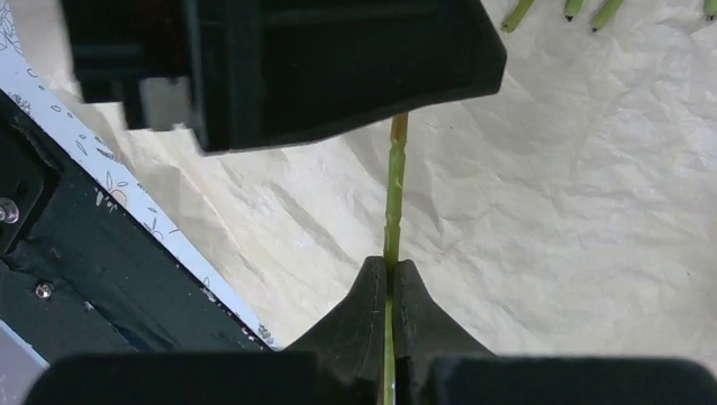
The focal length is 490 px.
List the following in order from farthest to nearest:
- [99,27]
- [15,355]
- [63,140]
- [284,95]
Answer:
1. [15,355]
2. [63,140]
3. [284,95]
4. [99,27]

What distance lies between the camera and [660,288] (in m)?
0.20

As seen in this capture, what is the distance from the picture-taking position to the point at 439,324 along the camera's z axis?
0.09 metres

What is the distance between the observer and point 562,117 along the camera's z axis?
0.632 ft

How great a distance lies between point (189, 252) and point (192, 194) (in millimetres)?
46

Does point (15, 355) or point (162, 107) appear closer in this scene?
point (162, 107)

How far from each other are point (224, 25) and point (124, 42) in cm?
1.5

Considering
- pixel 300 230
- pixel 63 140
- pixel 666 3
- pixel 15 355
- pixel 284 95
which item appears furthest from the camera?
pixel 15 355

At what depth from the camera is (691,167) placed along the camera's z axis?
18.1cm

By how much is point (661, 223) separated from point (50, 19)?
11.52 inches

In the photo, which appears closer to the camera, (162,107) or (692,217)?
(162,107)

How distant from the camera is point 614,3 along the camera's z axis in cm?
17.6

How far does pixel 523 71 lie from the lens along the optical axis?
193 mm

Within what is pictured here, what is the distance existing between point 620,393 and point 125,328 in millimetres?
303

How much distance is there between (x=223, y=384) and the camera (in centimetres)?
3.3

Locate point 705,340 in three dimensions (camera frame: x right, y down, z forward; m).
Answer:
(0.147, 0.059, 0.193)

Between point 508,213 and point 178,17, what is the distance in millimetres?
162

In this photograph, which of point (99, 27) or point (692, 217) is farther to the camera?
point (692, 217)

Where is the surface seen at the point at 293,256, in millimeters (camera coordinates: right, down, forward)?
(-30, 26, 234)

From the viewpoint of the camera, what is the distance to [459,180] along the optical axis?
21.0 cm

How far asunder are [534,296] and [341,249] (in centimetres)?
9.1

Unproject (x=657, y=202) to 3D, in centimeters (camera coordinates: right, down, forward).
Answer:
(12.2, 0.0, 18.8)

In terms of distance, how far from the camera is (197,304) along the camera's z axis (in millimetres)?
270
